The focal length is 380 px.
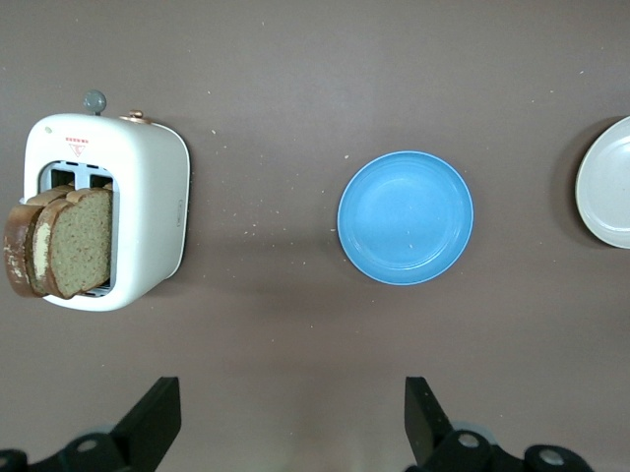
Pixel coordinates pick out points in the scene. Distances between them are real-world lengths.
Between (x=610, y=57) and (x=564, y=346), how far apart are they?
1.457 feet

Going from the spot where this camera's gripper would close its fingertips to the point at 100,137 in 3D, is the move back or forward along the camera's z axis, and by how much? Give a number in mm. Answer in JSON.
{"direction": "forward", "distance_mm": 236}

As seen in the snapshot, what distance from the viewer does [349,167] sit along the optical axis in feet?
1.853

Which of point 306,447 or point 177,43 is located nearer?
point 177,43

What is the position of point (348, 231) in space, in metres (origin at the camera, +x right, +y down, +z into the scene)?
(0.046, -0.013, 0.569)

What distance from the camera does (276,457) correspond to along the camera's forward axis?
2.214 feet

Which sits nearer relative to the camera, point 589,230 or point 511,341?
point 589,230

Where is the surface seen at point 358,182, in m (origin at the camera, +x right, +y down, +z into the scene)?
(0.059, -0.084, 0.555)

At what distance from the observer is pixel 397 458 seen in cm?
67.5

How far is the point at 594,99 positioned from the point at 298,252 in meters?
0.483

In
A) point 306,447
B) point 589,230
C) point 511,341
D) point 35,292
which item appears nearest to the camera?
point 35,292

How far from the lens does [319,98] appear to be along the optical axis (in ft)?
1.785

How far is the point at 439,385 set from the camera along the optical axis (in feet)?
2.110

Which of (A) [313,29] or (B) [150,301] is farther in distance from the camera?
(B) [150,301]

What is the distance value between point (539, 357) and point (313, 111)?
1.779 ft

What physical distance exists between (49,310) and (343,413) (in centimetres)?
51.5

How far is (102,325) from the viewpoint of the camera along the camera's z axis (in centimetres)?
62.0

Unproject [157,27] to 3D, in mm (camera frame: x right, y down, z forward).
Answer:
(-223, -296, 524)

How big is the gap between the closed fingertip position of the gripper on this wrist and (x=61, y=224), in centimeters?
31.7

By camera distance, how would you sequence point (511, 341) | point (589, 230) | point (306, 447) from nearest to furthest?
point (589, 230) < point (511, 341) < point (306, 447)

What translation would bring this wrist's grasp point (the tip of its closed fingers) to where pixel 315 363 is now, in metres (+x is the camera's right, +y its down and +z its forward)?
(0.006, 0.143, 0.469)

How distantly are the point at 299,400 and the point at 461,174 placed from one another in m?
0.453

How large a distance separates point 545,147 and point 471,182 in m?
0.119

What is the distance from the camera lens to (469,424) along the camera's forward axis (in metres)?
0.658

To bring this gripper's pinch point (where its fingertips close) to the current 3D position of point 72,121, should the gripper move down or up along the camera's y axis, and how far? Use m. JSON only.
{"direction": "up", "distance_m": 0.188}

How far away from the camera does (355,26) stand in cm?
52.4

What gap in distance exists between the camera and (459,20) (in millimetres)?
522
